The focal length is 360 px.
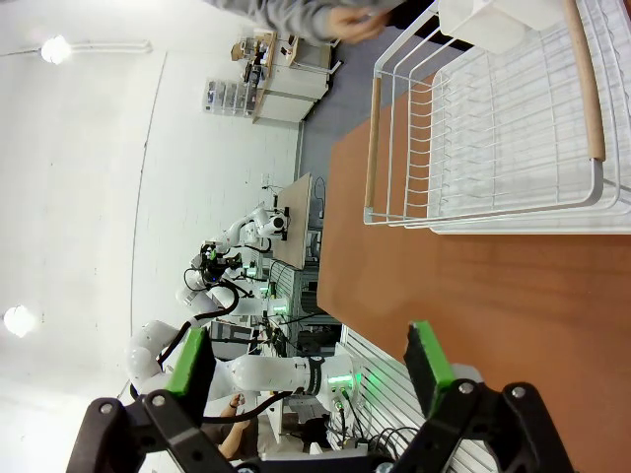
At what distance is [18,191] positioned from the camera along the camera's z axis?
14.246 feet

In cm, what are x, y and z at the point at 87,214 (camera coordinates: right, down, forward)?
(-357.7, -44.6, 478.2)

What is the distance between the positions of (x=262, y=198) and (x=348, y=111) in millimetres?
2269

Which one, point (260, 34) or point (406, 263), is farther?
point (260, 34)

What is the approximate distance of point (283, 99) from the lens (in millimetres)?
4919

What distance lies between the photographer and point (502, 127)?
0.462 metres

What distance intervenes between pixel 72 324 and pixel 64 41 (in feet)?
15.608

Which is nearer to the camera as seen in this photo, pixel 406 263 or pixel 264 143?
pixel 406 263

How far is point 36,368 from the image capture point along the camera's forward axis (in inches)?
179.44

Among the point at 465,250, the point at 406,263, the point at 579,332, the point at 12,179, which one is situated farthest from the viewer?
the point at 12,179

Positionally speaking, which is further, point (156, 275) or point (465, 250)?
point (156, 275)

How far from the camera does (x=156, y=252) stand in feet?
16.986

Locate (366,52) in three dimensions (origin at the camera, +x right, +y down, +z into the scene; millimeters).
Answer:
(548, -2057, 3458)

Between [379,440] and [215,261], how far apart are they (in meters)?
0.798

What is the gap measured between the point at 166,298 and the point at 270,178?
2539mm

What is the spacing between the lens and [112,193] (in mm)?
4890

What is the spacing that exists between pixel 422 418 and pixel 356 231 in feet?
1.736

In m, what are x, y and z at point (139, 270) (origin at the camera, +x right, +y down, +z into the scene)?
(-2.755, 0.434, 5.108)

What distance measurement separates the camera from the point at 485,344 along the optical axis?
1.535 feet

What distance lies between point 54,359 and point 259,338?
4.482 metres

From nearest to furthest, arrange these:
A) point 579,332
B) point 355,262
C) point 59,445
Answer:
point 579,332 < point 355,262 < point 59,445

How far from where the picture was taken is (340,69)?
14.047ft

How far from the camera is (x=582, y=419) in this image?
28.4 centimetres
